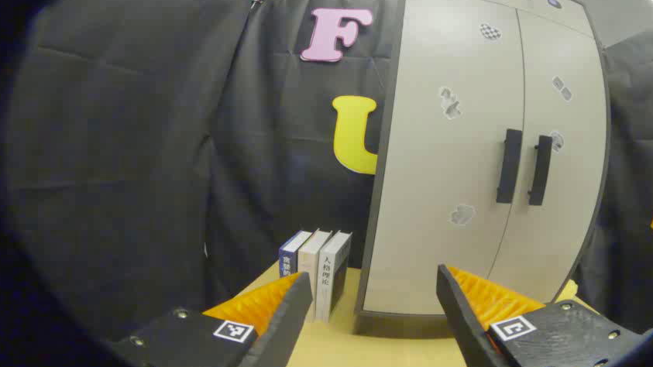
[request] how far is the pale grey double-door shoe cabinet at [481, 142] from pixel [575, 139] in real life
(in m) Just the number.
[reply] 0.245
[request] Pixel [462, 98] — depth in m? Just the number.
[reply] 0.377
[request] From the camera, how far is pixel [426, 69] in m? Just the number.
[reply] 0.384
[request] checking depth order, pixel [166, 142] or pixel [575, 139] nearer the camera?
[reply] pixel [575, 139]
